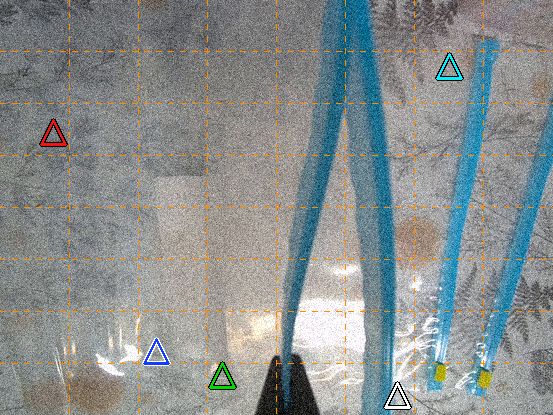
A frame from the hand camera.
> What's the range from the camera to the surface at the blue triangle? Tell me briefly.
Roughly 9.0 inches from the viewpoint.
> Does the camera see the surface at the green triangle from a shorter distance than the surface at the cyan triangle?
nope
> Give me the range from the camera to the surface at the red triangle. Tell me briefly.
7.8 inches.
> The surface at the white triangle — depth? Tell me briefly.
The surface at the white triangle sits about 9.5 inches away.
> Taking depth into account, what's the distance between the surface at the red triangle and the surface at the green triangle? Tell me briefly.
About 8.7 inches.
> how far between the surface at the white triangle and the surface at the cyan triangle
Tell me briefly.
That's roughly 10.2 inches.
